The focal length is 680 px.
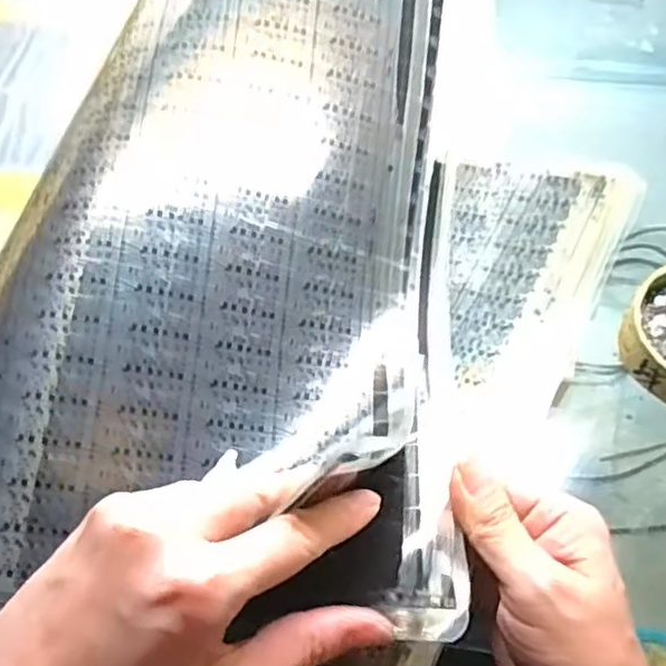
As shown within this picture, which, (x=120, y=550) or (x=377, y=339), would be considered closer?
(x=120, y=550)

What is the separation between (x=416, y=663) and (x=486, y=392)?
0.13m

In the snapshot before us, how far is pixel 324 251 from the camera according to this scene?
1.101ft

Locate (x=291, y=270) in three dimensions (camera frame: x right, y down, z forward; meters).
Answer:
(-0.021, -0.026, 0.326)

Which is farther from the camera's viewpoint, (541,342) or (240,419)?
(541,342)

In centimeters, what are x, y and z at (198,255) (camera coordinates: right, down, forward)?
(-6.2, -3.2, 31.0)

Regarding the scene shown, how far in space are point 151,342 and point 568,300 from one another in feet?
0.66

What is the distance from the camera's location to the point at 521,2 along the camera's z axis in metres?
0.77

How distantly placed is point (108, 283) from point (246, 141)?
0.10 metres

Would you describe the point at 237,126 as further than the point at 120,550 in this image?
Yes

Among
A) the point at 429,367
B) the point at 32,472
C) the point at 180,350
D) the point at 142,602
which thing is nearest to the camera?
the point at 142,602

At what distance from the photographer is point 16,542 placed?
24.9cm

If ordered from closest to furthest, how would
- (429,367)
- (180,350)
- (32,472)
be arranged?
1. (32,472)
2. (180,350)
3. (429,367)

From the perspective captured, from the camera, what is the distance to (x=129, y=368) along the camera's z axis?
28.3cm

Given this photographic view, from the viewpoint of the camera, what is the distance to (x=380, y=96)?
36.8 centimetres

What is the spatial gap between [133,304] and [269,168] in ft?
0.31

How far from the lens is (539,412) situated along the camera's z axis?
0.31 meters

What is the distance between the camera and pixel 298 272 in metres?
0.33

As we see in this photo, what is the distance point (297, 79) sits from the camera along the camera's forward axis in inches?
13.94

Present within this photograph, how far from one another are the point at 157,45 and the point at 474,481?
0.843ft

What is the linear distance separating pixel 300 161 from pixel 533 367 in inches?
5.82

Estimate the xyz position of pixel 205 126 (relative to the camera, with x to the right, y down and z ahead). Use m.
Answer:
(-0.061, -0.092, 0.333)

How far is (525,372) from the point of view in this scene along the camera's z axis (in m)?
0.32
